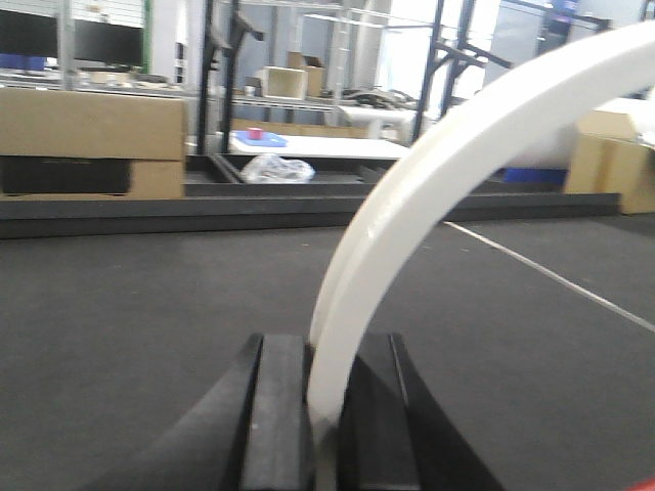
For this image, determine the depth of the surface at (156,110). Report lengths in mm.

Approximately 1119 millimeters.

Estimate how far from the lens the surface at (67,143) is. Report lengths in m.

Approximately 1.07 meters.

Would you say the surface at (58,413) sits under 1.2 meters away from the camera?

Yep.

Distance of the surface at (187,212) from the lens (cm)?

Approximately 112 centimeters.

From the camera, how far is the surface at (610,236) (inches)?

Approximately 55 inches.

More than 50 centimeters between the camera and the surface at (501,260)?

Yep.

